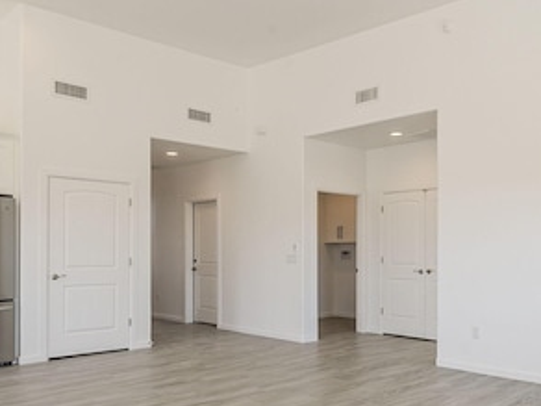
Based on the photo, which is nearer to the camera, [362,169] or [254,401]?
[254,401]

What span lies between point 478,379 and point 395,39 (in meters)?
3.85

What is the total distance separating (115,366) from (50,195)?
204 centimetres

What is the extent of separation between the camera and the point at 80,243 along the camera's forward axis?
6.90 m

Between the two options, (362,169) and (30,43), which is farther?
(362,169)

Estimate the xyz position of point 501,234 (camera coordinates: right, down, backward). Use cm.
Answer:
(226, 31, -512)

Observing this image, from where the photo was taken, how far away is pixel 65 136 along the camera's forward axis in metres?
6.86

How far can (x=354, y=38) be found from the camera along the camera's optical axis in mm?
6882

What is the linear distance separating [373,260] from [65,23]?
4.87 meters

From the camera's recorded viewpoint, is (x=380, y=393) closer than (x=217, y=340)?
Yes

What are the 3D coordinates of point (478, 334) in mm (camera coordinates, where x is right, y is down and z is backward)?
(2109, 1333, -5251)

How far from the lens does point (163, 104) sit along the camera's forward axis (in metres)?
7.65

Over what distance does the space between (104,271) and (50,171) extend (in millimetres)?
1282

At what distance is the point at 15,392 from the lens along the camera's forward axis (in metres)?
5.17

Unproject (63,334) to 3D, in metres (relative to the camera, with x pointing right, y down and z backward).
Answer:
(-2.27, 1.52, -6.69)

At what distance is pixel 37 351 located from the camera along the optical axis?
6.48 metres

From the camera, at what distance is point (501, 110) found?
522 cm

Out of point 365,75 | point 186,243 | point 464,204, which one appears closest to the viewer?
point 464,204

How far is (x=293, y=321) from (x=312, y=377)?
2.20m

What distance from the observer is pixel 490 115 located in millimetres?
5307

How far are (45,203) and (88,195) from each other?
1.57ft

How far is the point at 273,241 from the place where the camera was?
7.85 m

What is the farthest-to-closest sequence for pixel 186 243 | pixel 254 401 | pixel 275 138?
pixel 186 243 > pixel 275 138 > pixel 254 401
